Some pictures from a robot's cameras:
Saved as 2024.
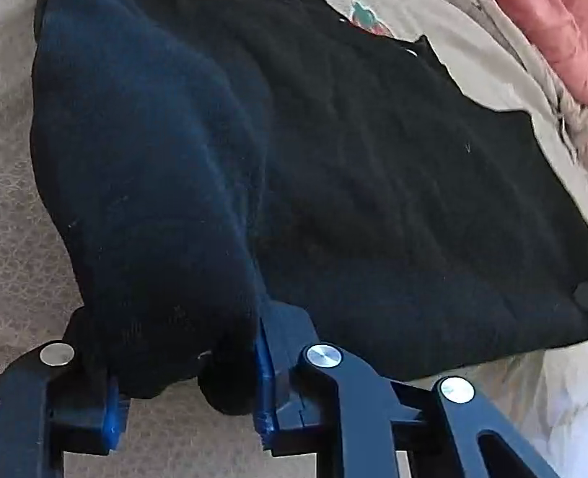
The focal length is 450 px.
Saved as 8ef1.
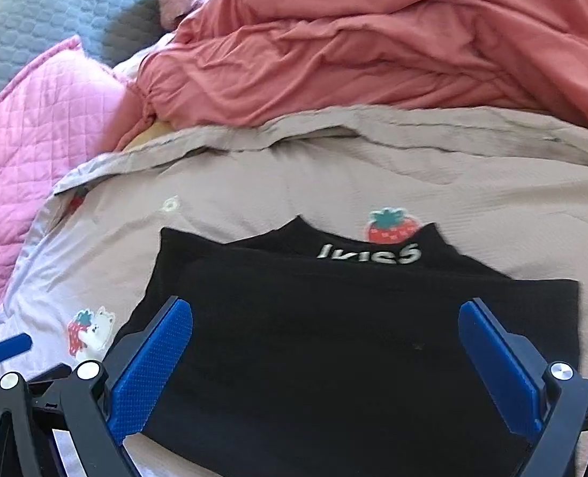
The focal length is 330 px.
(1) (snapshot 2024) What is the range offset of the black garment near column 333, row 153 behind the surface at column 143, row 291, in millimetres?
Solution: 127 millimeters.
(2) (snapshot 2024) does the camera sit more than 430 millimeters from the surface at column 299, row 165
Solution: Nope.
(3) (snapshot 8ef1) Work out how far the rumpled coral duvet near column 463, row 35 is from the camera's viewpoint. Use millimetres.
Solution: 326 millimeters.
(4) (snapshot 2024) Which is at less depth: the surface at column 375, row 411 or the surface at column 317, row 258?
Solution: The surface at column 375, row 411.
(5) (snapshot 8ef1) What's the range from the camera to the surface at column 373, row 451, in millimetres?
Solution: 195 millimeters.
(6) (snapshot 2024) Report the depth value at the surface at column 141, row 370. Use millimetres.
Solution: 83 millimeters.
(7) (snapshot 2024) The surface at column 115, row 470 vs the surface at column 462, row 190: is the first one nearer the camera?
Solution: Yep.
